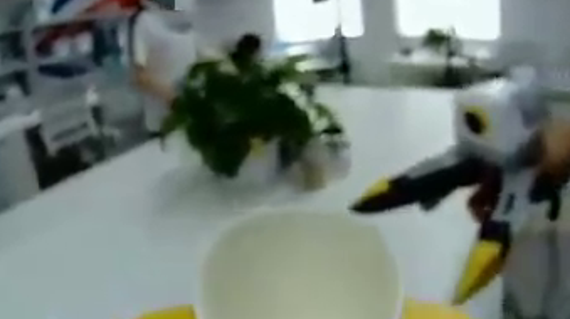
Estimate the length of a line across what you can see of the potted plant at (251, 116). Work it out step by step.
Real span ≈ 38.5 cm
Edge pixels: (165, 119), (333, 115)
Span in the image = √((333 - 165)² + (119 - 115)²) = 168 px
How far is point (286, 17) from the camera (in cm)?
602.6
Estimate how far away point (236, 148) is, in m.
0.749
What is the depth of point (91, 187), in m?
0.929
